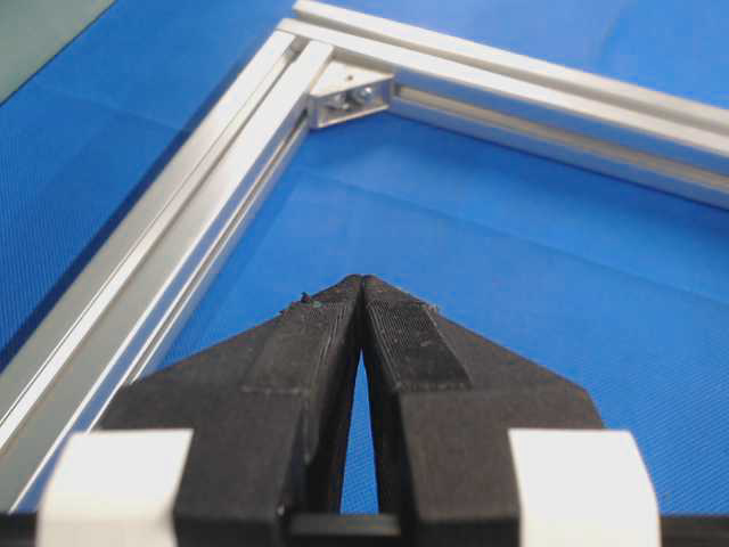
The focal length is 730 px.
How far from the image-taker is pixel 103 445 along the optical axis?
66mm

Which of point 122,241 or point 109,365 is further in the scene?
point 122,241

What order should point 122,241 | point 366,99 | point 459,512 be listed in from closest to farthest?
1. point 459,512
2. point 122,241
3. point 366,99

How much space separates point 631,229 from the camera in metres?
0.291

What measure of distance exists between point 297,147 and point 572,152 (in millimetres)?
116

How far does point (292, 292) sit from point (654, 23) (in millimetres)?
260

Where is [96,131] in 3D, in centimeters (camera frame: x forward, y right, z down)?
(31.4, -11.1, -5.9)

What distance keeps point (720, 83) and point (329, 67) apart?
0.636ft

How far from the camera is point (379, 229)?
28.5 centimetres

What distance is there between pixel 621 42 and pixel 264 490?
36.9cm

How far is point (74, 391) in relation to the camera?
0.218 meters

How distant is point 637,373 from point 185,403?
21.4cm

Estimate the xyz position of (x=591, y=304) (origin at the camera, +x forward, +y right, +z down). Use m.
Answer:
(0.268, 0.089, 0.013)

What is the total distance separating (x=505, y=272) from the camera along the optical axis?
0.275 m

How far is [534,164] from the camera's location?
312mm

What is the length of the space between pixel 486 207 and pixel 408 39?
0.088 metres

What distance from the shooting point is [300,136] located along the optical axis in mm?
312

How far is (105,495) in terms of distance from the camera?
0.061 metres

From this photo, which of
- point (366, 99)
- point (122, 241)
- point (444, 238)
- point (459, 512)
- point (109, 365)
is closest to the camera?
point (459, 512)

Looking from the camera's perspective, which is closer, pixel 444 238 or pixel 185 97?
pixel 444 238

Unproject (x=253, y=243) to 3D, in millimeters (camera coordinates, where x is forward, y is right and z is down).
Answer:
(279, -38, -10)

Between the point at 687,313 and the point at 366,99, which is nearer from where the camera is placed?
the point at 687,313

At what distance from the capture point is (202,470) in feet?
0.207
